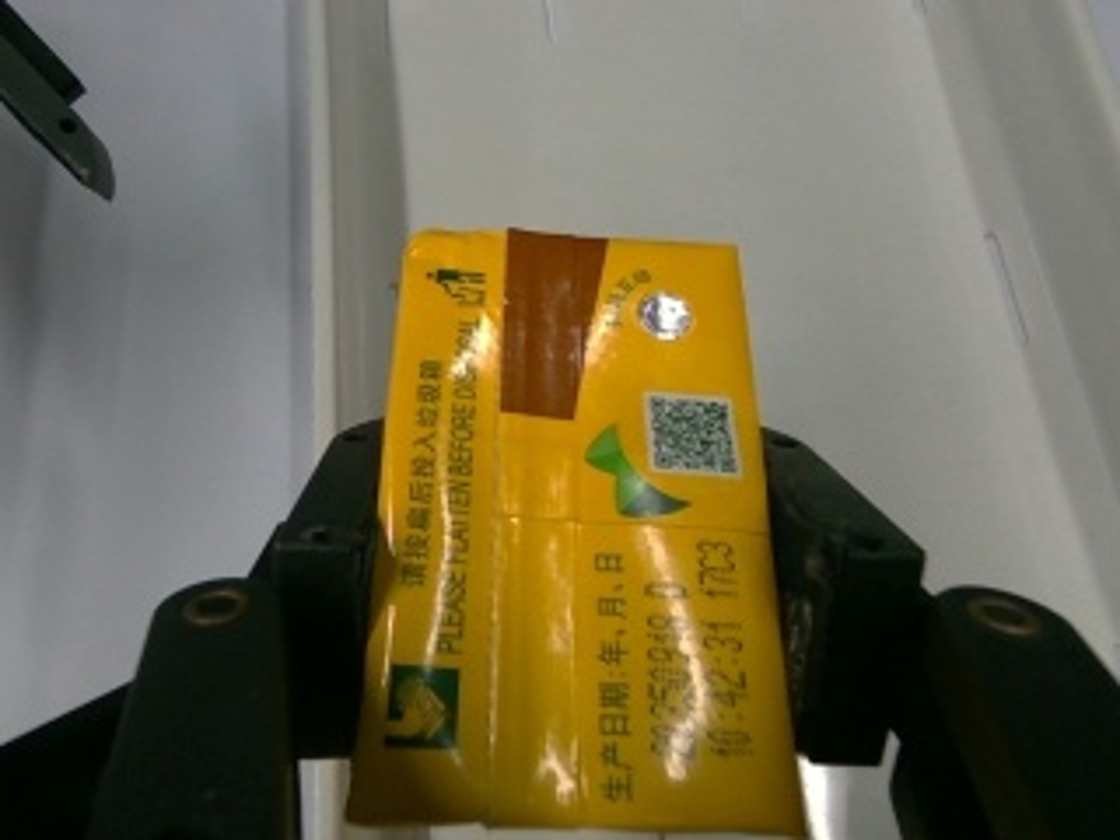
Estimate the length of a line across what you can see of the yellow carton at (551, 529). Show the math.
Real span ~ 3.9 cm
Edges: (386, 525), (768, 535)
Apparent span = sqrt((768 - 386)**2 + (535 - 525)**2) = 382 px
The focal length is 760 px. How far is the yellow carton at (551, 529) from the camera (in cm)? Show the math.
Distance = focal length * real span / apparent span = 760 * 3.9 / 382 = 7.8 cm
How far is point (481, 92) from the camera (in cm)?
24.7
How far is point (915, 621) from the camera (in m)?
0.07
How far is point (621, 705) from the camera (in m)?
0.07
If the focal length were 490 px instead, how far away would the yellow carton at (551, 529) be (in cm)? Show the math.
Distance = focal length * real span / apparent span = 490 * 3.9 / 382 = 5.0 cm
